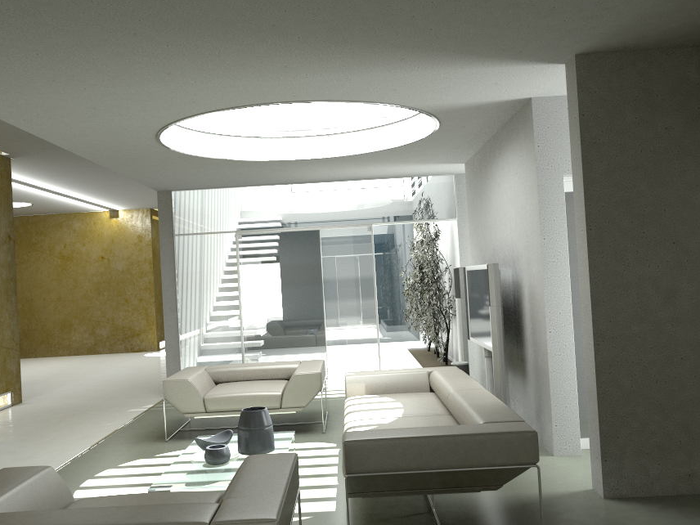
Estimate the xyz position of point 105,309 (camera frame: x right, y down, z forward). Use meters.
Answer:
(-5.63, 1.08, 16.57)

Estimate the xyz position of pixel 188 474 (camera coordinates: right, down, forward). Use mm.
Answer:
(-1048, 1377, 4683)

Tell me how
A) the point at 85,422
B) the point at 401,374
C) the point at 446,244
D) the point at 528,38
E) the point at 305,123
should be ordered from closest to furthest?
the point at 528,38
the point at 401,374
the point at 305,123
the point at 85,422
the point at 446,244

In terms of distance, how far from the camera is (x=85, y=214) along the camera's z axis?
1661 cm

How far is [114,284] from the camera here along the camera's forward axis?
16570 millimetres

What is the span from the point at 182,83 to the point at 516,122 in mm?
2841

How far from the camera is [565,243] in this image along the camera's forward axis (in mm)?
5484

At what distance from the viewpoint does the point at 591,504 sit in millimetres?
4313

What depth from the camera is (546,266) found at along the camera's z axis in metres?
5.48

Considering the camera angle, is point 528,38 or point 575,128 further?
point 575,128

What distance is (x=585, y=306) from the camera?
454 cm

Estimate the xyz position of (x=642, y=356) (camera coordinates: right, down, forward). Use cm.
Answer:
(177, 57, 442)

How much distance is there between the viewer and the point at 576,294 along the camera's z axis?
222 inches

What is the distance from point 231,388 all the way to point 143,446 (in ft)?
3.10

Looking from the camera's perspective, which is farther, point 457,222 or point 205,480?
point 457,222

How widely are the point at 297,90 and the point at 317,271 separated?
470 centimetres

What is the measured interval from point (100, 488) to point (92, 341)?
39.6 ft

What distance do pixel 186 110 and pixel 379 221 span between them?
4.52 meters

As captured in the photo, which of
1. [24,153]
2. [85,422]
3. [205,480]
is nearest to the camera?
[205,480]

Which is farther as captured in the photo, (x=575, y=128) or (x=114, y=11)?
(x=575, y=128)

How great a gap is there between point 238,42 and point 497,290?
2988 mm

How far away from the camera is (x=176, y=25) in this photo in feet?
11.6

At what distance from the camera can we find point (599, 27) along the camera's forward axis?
3.98 meters
